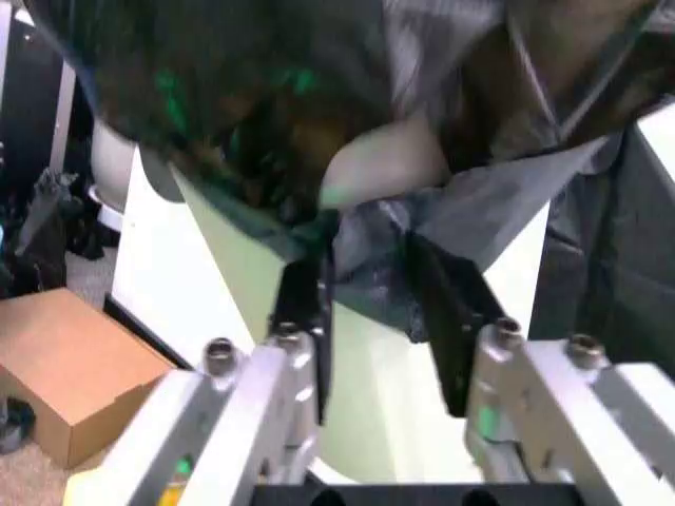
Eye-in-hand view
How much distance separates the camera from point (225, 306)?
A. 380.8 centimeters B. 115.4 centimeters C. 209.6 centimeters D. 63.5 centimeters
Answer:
D.
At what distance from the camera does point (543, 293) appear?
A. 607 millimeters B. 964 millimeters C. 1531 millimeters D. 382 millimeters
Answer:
D.
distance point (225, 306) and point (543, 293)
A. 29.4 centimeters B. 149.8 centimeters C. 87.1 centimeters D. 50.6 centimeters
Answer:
D.
